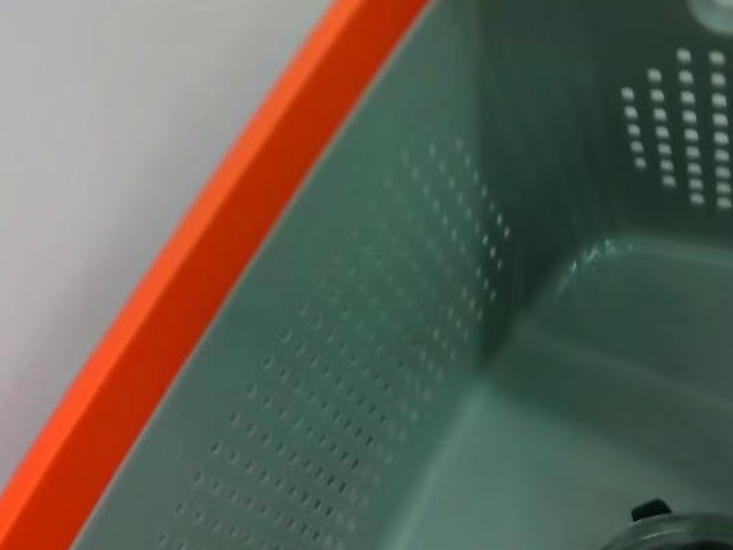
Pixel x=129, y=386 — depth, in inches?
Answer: 8.6 in or so.
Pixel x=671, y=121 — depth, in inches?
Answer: 11.8 in or so.
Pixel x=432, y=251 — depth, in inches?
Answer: 12.1 in or so.
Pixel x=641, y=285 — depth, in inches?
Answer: 14.3 in or so.
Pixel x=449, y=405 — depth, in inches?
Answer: 14.1 in or so.
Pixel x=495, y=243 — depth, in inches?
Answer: 13.3 in or so.
